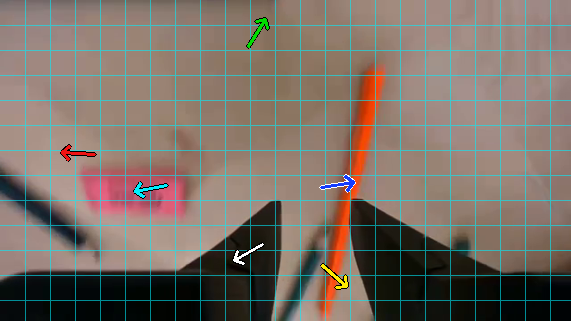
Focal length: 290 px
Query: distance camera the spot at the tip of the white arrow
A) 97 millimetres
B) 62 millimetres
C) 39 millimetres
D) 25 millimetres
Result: B)
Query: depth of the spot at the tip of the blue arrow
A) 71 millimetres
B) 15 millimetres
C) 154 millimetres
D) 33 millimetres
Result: C)
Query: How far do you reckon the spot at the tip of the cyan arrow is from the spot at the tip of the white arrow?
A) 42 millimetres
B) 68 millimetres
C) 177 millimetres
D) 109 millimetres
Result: D)
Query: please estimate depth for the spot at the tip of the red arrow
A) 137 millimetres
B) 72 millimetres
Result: A)
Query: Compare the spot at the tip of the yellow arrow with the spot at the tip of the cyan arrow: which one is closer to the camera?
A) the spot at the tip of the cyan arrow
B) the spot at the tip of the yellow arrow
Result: A)
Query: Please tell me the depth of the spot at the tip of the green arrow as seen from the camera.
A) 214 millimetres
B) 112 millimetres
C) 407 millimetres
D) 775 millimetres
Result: B)
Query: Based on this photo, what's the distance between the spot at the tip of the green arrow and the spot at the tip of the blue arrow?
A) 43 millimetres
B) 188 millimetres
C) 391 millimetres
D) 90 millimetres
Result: D)
